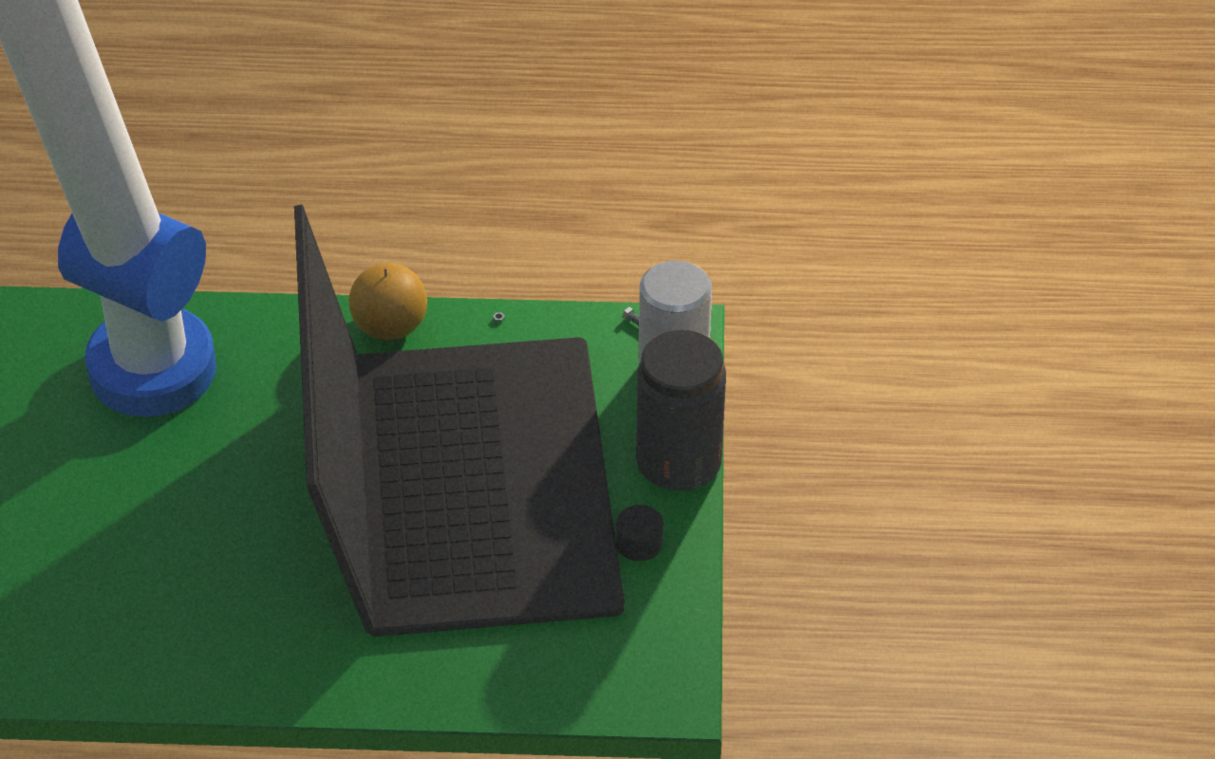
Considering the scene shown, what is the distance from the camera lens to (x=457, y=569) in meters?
2.387

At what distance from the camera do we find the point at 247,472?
2.479 m

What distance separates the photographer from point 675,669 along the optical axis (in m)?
2.330

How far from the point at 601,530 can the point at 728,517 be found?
1029mm

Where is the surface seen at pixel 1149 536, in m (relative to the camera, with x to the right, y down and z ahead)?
(0.681, 0.197, 3.416)

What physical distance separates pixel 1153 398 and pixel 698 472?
129.7 cm

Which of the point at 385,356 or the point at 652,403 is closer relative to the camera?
the point at 652,403

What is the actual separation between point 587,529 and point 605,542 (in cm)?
2.1

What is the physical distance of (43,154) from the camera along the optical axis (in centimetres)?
388.9

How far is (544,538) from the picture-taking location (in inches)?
94.98

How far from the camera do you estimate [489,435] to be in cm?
249.3

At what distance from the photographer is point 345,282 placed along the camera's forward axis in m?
3.716

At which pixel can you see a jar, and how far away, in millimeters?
(681, 410), 2379 millimeters

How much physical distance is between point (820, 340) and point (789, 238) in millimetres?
197

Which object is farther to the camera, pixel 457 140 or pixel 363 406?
pixel 457 140

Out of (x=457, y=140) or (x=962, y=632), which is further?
(x=457, y=140)

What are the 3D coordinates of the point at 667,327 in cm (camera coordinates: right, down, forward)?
(5.5, -4.7, 247.1)

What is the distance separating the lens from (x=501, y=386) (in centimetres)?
253.6

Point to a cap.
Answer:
(639, 532)
